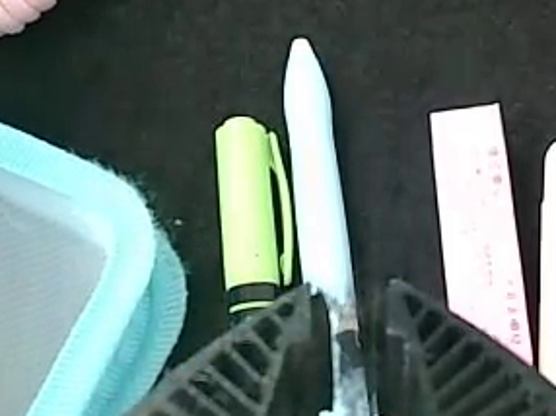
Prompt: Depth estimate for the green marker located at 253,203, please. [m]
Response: about 0.204 meters

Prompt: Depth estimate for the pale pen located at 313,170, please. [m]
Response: about 0.199 meters

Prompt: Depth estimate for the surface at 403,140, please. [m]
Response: about 0.210 meters

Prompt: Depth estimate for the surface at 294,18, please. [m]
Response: about 0.228 meters

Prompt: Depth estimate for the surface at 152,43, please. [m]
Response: about 0.235 meters

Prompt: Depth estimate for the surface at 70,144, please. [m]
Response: about 0.232 meters

